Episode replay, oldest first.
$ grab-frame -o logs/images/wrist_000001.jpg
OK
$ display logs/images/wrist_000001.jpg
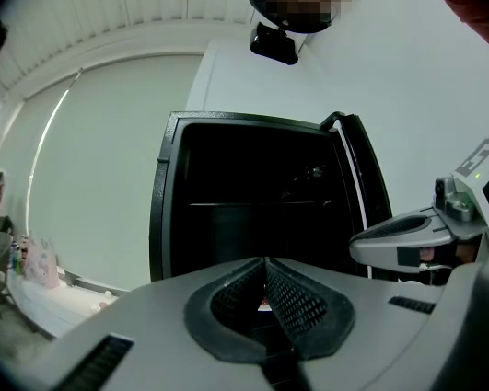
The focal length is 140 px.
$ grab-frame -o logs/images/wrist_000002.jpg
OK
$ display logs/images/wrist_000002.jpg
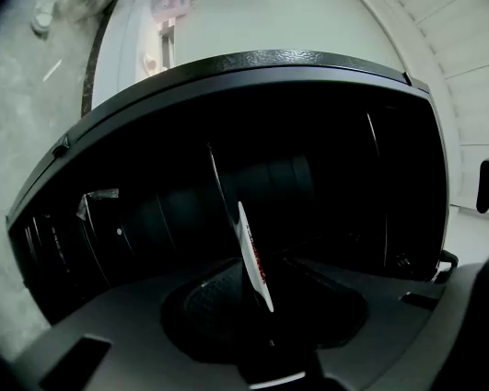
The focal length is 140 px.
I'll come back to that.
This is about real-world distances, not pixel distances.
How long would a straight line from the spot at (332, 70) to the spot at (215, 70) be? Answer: 111mm
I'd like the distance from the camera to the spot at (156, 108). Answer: 92mm
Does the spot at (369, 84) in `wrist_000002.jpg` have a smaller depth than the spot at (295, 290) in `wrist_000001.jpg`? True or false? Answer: False
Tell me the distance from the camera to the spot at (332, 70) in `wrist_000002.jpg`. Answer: 90mm
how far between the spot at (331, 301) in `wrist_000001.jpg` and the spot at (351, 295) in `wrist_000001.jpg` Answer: 10mm
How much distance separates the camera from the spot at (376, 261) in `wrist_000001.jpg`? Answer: 98mm
